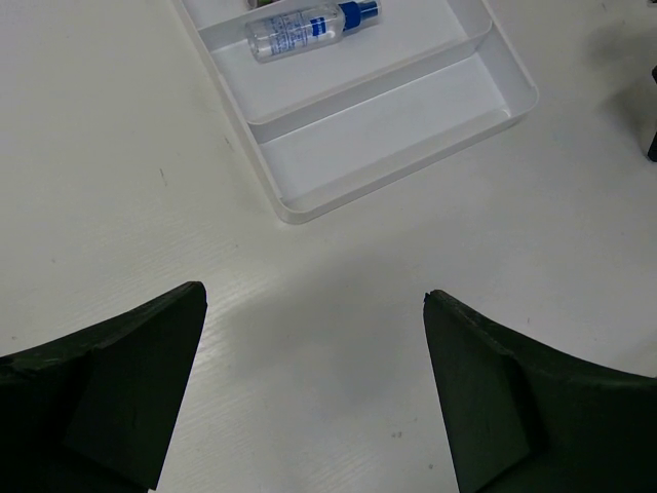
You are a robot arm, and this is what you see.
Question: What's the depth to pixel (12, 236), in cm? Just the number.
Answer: 32.0

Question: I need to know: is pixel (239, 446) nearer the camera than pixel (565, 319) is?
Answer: Yes

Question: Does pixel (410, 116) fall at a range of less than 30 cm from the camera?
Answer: No

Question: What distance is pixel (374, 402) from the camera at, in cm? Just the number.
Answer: 34.5

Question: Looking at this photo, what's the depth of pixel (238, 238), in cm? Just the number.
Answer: 34.9

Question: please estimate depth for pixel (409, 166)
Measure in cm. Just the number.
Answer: 35.4

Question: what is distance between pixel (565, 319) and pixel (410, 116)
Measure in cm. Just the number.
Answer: 24.8

